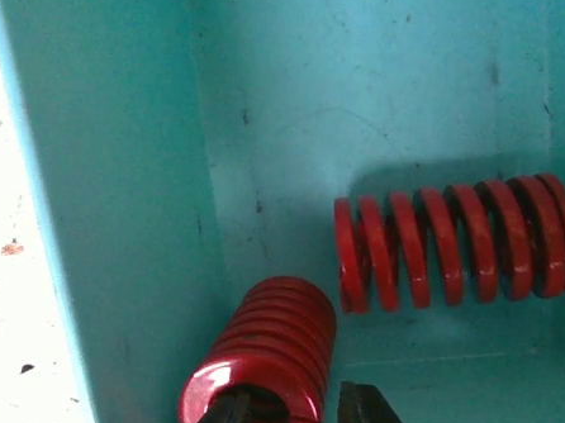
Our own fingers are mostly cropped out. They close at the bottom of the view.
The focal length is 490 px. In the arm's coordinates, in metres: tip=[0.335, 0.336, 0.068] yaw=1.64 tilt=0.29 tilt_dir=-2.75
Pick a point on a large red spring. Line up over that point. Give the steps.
Large red spring: pixel (517, 223)
Where the gripper would land: (286, 411)
Offset right in the picture ≈ 0.048 m
Offset up in the picture ≈ 0.034 m
Picture right, in the arm's axes = (cos(yaw), sin(yaw)) = (cos(1.64), sin(1.64)) = (-0.069, 0.998)
Picture up, in the arm's axes = (-sin(yaw), cos(yaw)) = (-0.998, -0.069)
Move = offset right × picture right + offset up × picture up = 0.048 × (-0.069, 0.998) + 0.034 × (-0.998, -0.069) = (-0.037, 0.046) m
New position = tip + move = (0.335, 0.336) + (-0.037, 0.046) = (0.298, 0.382) m
Distance to move = √((-0.037)² + 0.046²) = 0.059 m
Lined up before the move (within 0.02 m)? 0.059 ≥ 0.02, so no
